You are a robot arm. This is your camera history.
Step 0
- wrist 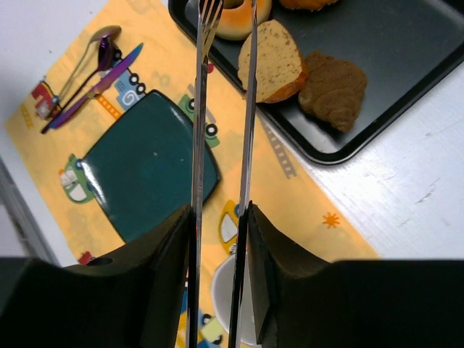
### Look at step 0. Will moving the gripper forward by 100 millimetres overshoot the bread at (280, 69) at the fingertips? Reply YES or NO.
NO

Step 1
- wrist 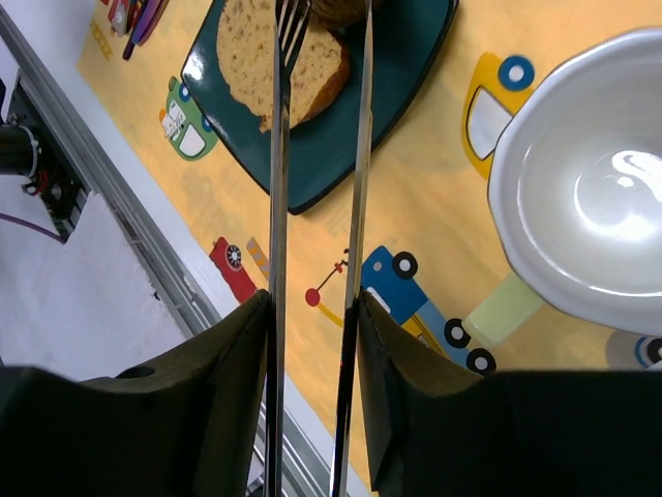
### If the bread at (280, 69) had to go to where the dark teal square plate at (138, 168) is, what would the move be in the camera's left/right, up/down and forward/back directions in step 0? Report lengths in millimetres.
left 190, then down 106, then forward 101

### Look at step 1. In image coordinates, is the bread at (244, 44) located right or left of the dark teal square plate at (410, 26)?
left

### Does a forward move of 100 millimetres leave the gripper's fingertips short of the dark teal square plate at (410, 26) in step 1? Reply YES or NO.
YES

